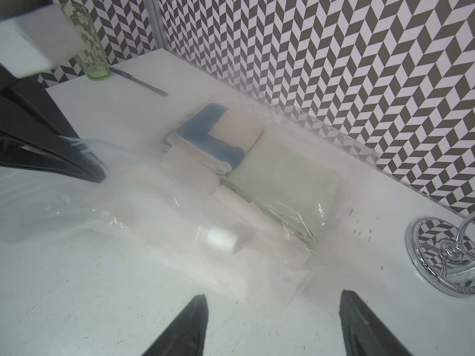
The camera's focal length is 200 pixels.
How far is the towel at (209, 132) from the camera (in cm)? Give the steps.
Physical span ≈ 17.7 cm
Opposite edges: (184, 122), (248, 150)
Apparent span = sqrt((248 - 184)^2 + (150 - 122)^2) = 70 px
Depth = focal length * physical span / apparent span = 200 * 17.7 / 70 = 50.6 cm
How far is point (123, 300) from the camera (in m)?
0.291
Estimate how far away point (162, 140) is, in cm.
46.4
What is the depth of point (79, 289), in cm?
29.0
